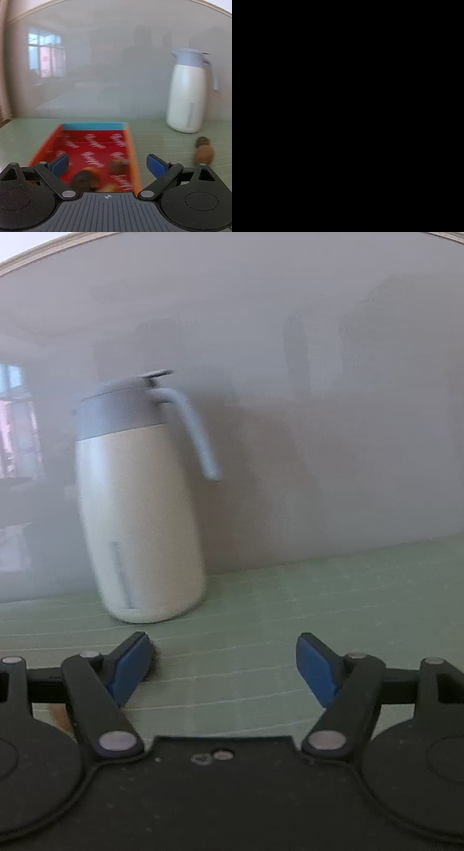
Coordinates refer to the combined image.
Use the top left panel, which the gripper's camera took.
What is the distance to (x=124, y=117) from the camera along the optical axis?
51.7cm

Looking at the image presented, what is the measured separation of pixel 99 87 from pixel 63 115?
7.95 inches

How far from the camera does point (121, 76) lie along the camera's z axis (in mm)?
471

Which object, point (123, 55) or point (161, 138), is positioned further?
point (123, 55)

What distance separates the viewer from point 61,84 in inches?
19.63

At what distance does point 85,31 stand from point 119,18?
137 millimetres

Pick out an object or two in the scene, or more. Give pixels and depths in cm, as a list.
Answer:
- shallow red box (90, 142): 33.9 cm
- brown fruit (203, 155): 22.8 cm
- white jug (189, 96): 35.0 cm

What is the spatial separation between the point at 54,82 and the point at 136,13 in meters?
0.43

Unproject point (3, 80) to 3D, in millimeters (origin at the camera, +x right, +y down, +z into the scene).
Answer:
(-542, -184, 460)

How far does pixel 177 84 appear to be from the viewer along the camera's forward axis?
0.37 metres

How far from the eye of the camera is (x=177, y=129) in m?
0.40

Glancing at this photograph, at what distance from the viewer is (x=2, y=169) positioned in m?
0.21

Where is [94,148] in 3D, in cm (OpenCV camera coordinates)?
(-5.3, 8.0, 32.0)

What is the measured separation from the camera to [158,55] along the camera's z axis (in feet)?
1.42

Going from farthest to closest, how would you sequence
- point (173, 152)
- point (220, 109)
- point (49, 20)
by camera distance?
1. point (220, 109)
2. point (49, 20)
3. point (173, 152)

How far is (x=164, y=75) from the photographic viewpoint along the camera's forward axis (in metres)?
0.45

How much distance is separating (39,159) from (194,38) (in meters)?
0.62

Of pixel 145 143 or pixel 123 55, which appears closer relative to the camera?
pixel 145 143
